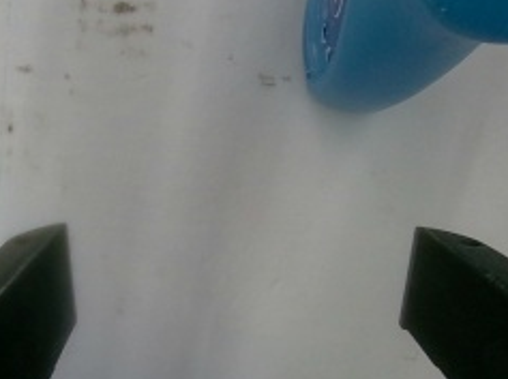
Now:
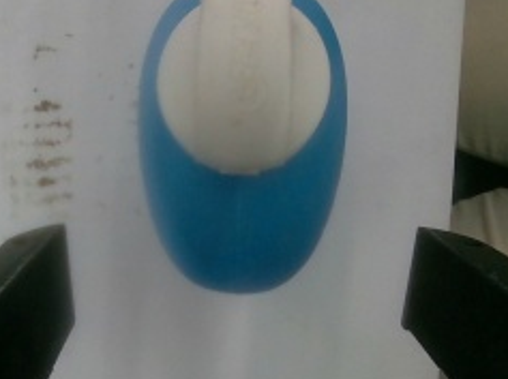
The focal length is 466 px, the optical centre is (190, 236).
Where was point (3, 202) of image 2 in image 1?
[68, 28]
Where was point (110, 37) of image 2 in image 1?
out of view
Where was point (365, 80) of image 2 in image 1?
out of view
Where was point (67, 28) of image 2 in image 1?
out of view
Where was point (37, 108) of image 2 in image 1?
out of view
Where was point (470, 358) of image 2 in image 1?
on the gripper
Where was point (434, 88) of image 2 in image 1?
out of view
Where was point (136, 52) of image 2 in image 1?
out of view
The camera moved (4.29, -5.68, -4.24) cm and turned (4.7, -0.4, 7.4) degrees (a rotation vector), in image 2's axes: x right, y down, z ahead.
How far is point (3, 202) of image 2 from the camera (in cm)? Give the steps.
Same point in image 1: (68, 28)
Lens distortion: small
Without the rotation = (68, 28) rotated by (-4.7, 0.4, -7.4) degrees = (53, 89)
Disparity in y = 89 - 202 = -113 px
Pixels from centre = 89 - 236 = -147 px
Depth = (focal length · move down - pixels from centre · move ahead) / disparity = (466 · (-5.68) - (-147) · (-4.24)) / (-113) = (-2646.88 - 623.28) / (-113) = -3270.16 / (-113) = 28.9 cm
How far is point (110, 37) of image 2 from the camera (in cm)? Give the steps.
Same point in image 1: out of view, so can't triangulate
Depth ≈ 27.2 cm
